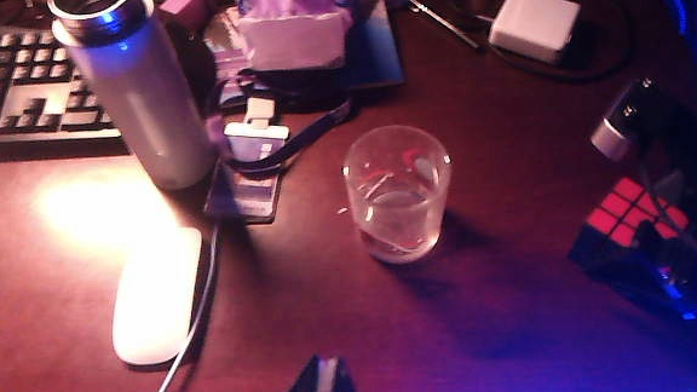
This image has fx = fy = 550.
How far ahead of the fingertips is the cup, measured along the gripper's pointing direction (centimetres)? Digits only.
33.5

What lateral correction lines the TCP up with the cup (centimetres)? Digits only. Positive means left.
-2.1

